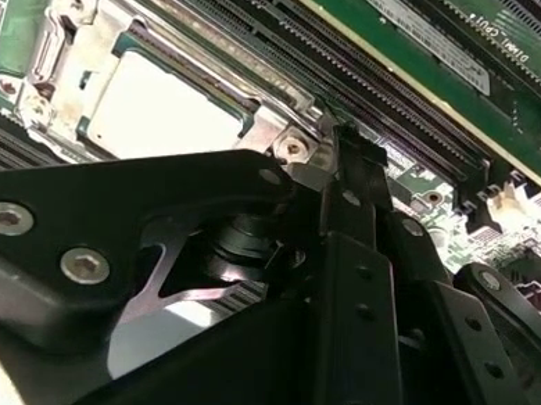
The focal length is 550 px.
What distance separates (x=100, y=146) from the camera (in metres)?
0.18

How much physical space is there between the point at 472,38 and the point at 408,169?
0.05 m

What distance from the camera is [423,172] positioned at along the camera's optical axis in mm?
160

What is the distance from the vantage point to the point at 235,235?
0.378ft

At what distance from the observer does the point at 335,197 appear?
4.65 inches

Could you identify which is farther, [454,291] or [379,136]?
[379,136]

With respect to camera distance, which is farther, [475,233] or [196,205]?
[475,233]

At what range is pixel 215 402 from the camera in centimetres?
6.8

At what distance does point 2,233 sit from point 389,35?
7.5 centimetres

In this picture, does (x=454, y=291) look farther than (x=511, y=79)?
No

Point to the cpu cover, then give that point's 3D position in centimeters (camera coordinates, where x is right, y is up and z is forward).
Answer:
[88, 39], at (-4.9, 4.4, 14.9)

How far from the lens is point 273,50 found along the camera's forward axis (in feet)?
0.46

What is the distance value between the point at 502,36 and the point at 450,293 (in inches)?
2.58

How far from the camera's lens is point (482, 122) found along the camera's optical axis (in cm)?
10.7

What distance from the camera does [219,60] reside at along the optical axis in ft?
0.49

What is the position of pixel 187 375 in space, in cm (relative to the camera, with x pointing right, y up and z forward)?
(-1.0, -2.2, 7.0)

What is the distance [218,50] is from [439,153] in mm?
66

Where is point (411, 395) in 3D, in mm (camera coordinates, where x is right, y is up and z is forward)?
(21, -29, 82)
